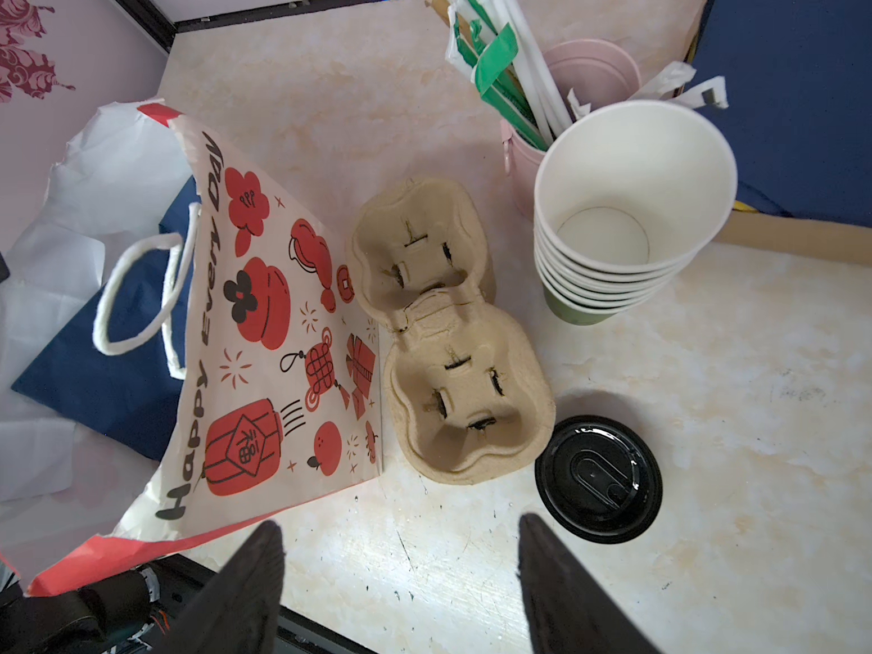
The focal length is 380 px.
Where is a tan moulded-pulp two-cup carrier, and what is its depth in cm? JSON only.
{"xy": [467, 389], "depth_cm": 29.4}
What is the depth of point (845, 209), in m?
0.254
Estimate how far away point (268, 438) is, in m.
0.211
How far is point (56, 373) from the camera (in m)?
0.241
